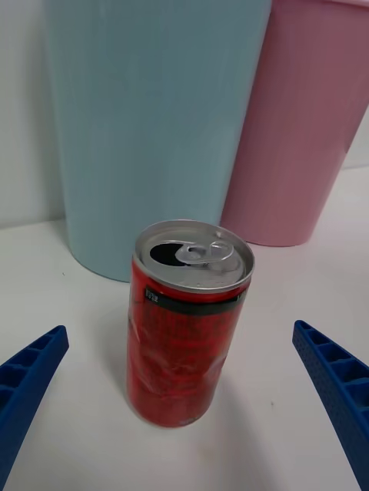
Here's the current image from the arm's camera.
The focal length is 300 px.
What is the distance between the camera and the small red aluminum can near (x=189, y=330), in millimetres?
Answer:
120 millimetres.
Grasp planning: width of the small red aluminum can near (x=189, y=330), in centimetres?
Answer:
4.8 centimetres.
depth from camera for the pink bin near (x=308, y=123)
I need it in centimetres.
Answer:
27.3 centimetres.
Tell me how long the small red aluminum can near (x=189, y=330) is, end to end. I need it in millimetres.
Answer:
109 millimetres.
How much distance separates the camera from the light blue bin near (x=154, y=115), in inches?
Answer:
7.5 inches.
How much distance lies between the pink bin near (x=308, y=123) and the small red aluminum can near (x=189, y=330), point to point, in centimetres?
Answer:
23.9 centimetres.
